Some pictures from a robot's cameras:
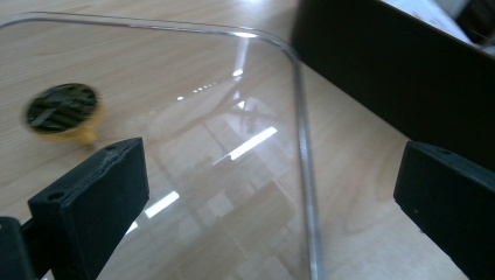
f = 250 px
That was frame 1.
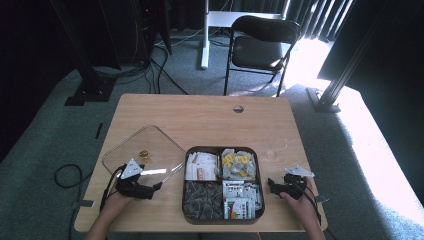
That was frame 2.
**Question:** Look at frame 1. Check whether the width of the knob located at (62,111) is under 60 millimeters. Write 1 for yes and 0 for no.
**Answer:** 1

